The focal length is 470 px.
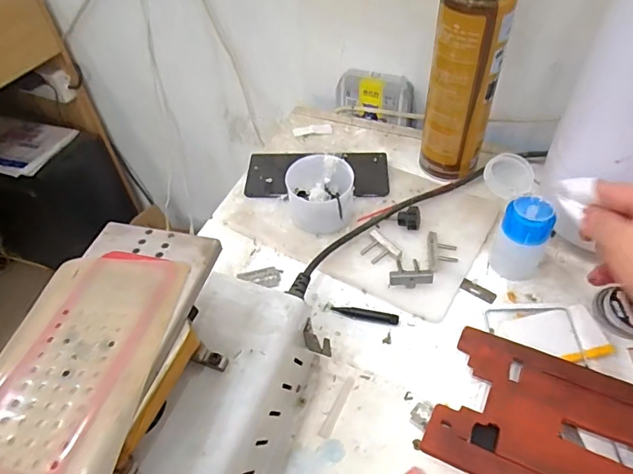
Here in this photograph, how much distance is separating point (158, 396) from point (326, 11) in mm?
488

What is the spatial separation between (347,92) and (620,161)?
0.333 meters

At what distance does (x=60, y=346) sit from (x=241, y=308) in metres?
0.115

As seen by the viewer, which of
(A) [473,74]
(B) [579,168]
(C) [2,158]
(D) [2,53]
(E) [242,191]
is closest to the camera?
(B) [579,168]

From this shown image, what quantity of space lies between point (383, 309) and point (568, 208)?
170mm

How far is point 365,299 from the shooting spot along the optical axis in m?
0.422

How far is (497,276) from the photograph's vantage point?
43.1 centimetres

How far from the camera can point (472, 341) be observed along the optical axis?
378 mm

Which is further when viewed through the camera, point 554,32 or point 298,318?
point 554,32

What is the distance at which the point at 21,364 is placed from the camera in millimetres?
231

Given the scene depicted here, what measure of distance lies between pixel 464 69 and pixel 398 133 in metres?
0.163

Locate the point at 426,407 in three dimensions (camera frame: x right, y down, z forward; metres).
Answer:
(0.083, 0.130, 0.353)

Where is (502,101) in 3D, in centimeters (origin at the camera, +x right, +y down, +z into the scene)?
(21.5, -15.7, 53.4)

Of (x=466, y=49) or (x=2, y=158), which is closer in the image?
(x=466, y=49)

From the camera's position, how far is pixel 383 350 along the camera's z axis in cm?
38.8

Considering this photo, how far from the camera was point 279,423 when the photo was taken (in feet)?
1.143

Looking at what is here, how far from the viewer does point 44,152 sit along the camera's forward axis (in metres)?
1.136

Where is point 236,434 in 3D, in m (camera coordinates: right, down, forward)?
(-0.045, 0.113, 0.272)

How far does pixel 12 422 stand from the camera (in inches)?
8.34

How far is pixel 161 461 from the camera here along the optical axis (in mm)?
262

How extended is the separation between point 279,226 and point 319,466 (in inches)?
9.02

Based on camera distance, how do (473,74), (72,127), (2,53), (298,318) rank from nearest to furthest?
(298,318) < (473,74) < (2,53) < (72,127)

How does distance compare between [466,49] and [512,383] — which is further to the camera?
[466,49]
